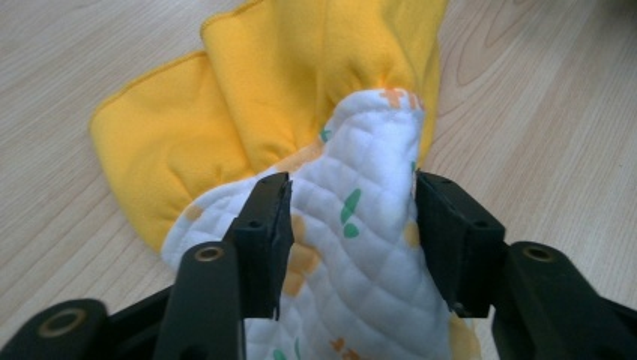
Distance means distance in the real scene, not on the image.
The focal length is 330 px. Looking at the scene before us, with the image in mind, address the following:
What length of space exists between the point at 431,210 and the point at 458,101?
0.439 feet

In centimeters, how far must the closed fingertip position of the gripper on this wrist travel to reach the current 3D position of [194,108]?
9.6

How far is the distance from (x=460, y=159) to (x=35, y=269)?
0.221 metres

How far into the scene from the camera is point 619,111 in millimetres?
199

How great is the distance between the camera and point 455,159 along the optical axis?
7.19 inches

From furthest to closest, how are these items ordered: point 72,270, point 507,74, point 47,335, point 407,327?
point 507,74, point 72,270, point 407,327, point 47,335

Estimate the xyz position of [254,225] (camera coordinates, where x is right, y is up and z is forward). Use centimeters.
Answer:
(-1.4, -1.0, 7.4)

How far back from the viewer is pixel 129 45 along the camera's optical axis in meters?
0.198

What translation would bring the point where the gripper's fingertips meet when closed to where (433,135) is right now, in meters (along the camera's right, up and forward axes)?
(0.055, 0.033, 0.071)

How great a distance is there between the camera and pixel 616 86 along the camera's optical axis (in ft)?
0.676

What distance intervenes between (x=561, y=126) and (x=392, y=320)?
0.179 meters

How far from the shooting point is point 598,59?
213 millimetres

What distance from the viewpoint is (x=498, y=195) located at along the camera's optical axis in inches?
6.94

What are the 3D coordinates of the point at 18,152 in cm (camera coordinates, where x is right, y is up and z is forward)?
(-15.9, 1.5, 17.1)

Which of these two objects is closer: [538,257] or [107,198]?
[538,257]

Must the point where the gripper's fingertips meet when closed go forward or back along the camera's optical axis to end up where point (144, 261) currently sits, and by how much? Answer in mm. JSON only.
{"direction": "forward", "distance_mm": 42}

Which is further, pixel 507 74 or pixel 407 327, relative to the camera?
pixel 507 74

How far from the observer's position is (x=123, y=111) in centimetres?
15.5

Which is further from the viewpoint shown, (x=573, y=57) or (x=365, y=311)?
(x=573, y=57)

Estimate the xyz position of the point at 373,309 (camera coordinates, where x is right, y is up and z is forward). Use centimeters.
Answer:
(1.5, -3.5, 8.7)

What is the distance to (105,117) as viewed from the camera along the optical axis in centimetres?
15.4

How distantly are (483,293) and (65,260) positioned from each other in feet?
0.582

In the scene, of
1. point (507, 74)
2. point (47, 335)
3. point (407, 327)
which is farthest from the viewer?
point (507, 74)

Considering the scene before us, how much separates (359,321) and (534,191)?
144 millimetres

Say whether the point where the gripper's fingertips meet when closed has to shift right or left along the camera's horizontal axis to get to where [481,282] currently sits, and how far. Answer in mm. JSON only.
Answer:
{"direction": "right", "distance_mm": 27}

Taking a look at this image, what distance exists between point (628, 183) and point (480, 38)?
122 mm

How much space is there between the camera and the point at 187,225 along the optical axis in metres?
0.128
